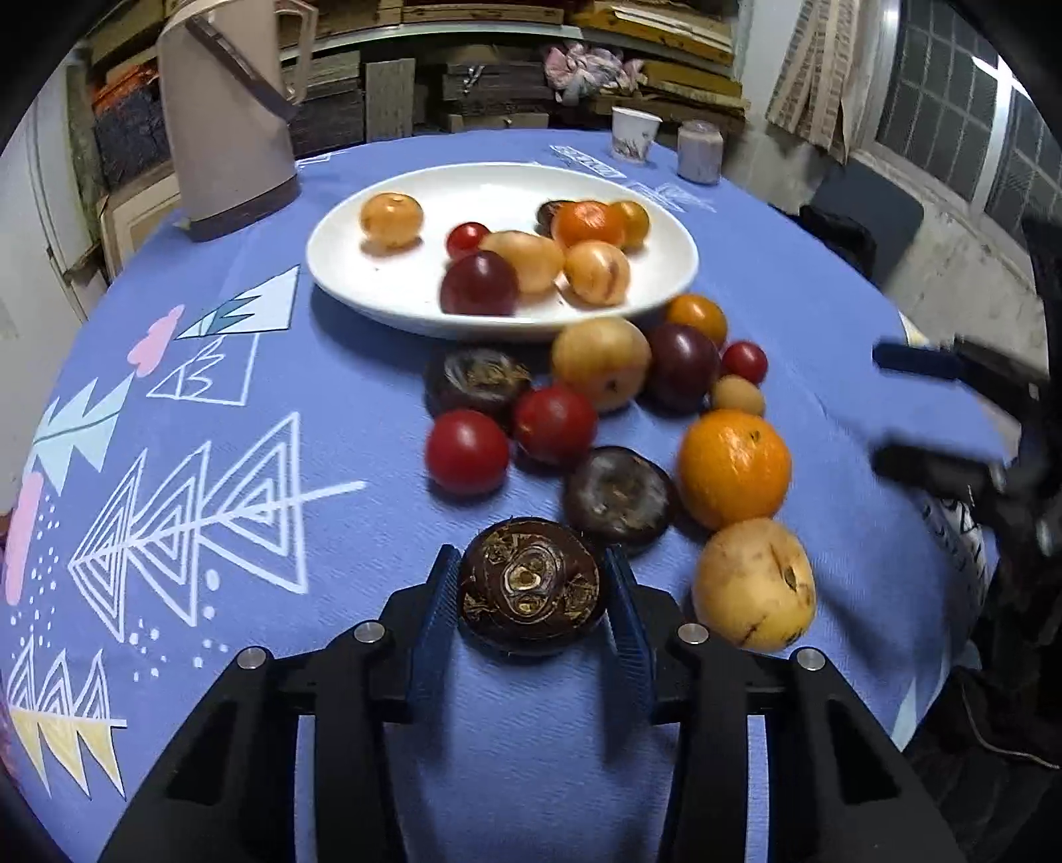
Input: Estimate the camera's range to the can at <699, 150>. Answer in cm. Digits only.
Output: 41.4
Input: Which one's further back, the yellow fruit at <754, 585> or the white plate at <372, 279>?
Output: white plate
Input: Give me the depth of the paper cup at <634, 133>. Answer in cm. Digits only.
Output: 43.7
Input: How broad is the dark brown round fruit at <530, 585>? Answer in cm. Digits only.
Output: 3.9
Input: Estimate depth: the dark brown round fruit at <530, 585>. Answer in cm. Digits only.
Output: 10.2
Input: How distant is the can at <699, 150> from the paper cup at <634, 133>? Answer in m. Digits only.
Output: 0.095
